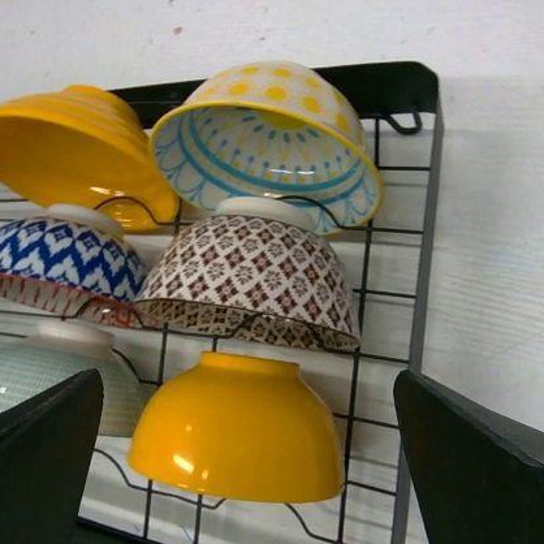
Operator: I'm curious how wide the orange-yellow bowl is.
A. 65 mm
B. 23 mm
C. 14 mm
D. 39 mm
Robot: A
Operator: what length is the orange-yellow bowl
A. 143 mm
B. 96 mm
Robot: B
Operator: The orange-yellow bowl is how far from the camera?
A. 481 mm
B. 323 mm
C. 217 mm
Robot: C
